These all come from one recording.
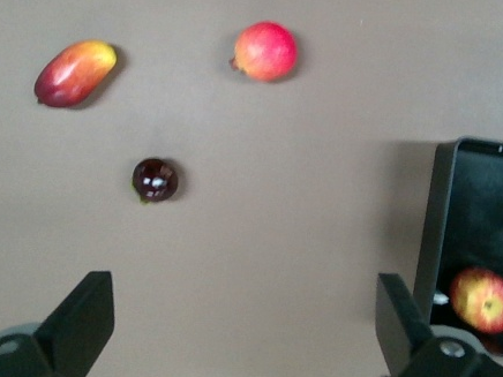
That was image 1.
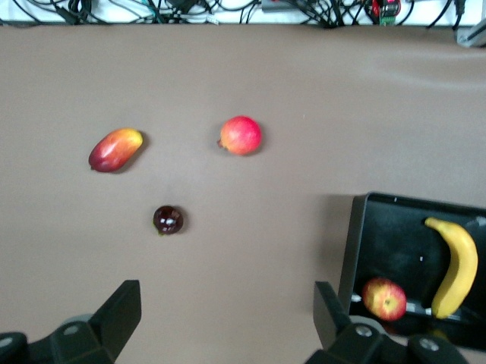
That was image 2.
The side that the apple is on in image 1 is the right.
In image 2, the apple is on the right.
